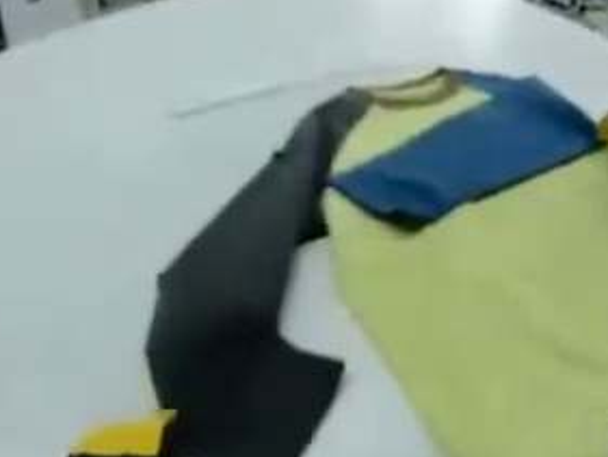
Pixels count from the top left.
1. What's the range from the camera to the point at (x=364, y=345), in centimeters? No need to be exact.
26 cm.
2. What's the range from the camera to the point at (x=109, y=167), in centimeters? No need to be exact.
42 cm.
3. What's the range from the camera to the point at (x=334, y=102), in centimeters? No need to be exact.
46 cm.
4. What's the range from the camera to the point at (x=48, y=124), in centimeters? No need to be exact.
51 cm.
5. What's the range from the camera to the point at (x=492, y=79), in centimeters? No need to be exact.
50 cm.
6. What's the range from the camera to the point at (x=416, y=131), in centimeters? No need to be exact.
42 cm.
